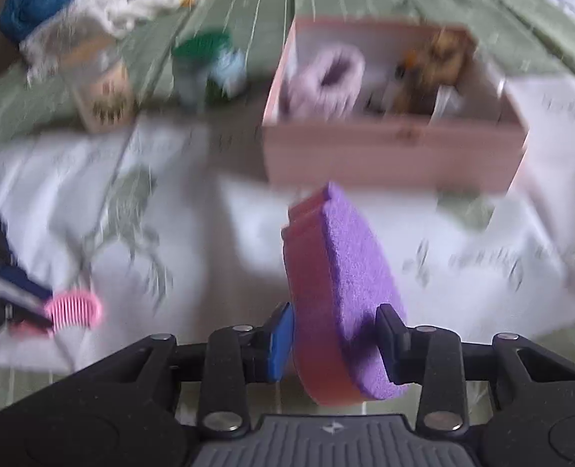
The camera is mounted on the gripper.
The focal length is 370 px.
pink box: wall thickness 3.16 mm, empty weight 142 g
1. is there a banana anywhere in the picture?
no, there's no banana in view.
2. How far into the scene is the point seen at <348, 286>, counting from the camera? Roughly is fine.
130 mm
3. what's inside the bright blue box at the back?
the box is pink, not blue; it holds a few soft-looking items
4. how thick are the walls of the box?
the box walls are 3.16 mm thick.
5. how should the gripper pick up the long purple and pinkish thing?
gently, around its middle
